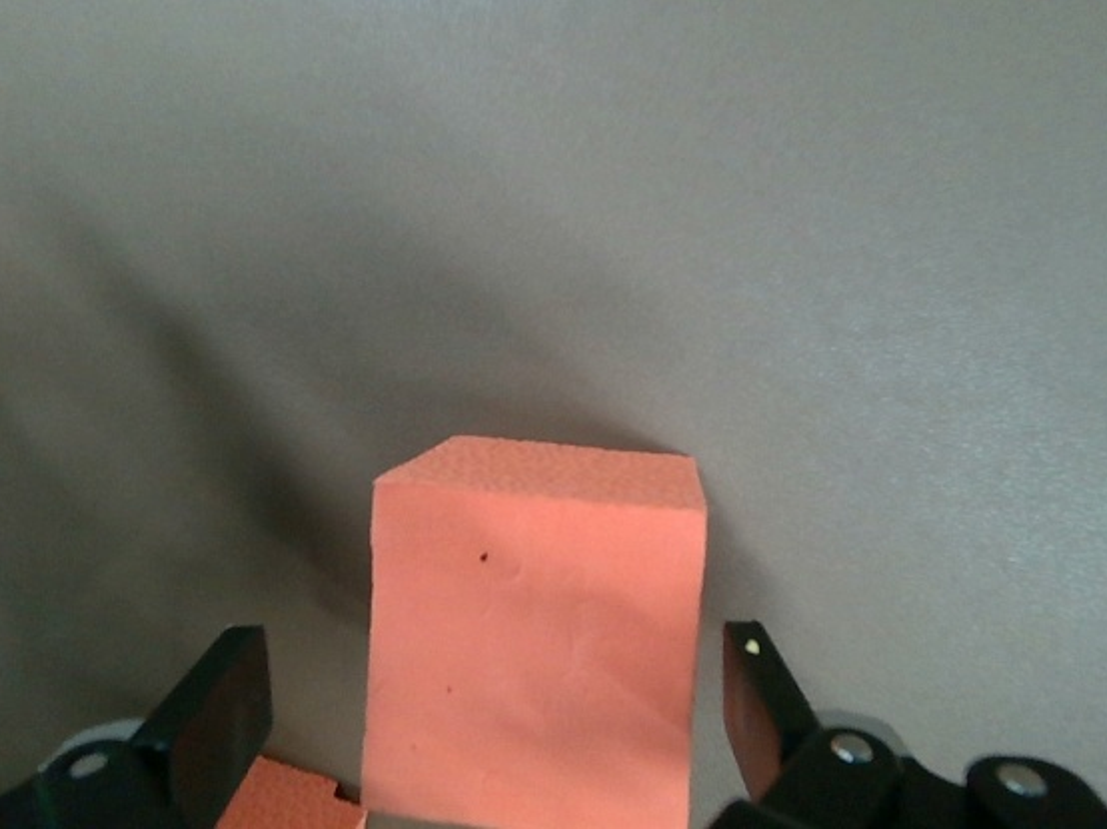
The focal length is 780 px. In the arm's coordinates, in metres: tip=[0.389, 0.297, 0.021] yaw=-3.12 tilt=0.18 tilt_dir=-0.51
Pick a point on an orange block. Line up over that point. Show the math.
Orange block: pixel (540, 564)
Where the gripper would land: (497, 634)
Offset right in the picture ≈ 0.016 m
Offset up in the picture ≈ 0.026 m
Picture right, in the arm's axes = (cos(yaw), sin(yaw)) = (cos(-3.12), sin(-3.12)) = (-1.000, -0.022)
Picture up, in the arm's axes = (-sin(yaw), cos(yaw)) = (0.022, -1.000)
Move = offset right × picture right + offset up × picture up = 0.016 × (-1.000, -0.022) + 0.026 × (0.022, -1.000) = (-0.015, -0.026) m
New position = tip + move = (0.389, 0.297) + (-0.015, -0.026) = (0.374, 0.271) m
Length of the move = √((-0.015)² + (-0.026)²) = 0.030 m
Lined up before the move (within 0.02 m)? 0.030 ≥ 0.02, so no
